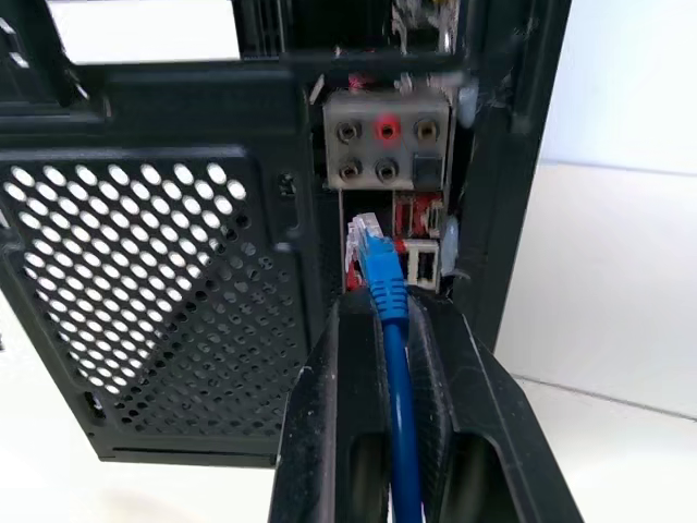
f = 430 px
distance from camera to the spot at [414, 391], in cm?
Maybe 7.2 cm.
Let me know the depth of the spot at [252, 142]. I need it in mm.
Roughly 128 mm.
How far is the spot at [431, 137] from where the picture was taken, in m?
That's 0.126 m.
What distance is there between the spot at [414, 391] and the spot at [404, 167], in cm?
Straight line: 7.7 cm.
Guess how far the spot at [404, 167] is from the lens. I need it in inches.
Somewhere near 5.1 in.
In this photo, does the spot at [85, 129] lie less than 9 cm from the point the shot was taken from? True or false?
false
